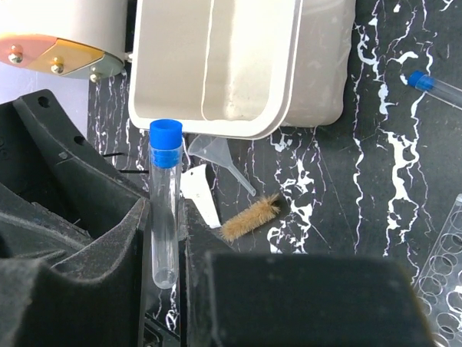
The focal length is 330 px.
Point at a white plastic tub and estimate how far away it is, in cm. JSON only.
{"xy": [243, 39], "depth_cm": 44.5}
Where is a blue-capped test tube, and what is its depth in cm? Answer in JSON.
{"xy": [164, 127], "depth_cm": 12.5}
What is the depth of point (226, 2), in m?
0.446
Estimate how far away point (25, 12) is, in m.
0.498
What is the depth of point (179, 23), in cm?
41.4
